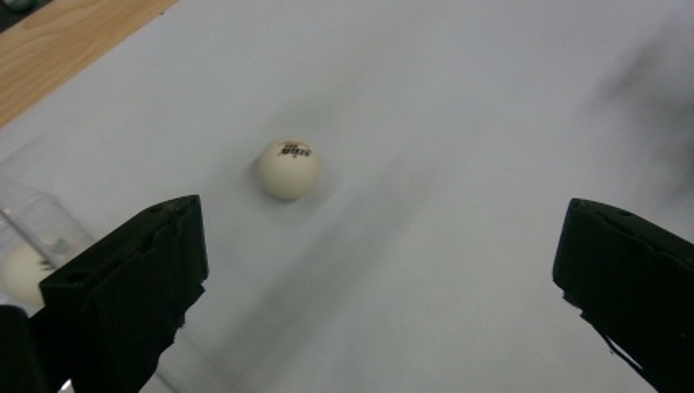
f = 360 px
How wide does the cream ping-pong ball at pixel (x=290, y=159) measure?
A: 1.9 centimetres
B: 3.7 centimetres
B: 3.7 centimetres
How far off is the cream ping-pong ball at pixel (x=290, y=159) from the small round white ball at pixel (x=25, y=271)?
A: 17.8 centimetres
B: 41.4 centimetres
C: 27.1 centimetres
A: 17.8 centimetres
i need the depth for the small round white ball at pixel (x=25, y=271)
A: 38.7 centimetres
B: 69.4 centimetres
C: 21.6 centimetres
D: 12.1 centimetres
C: 21.6 centimetres
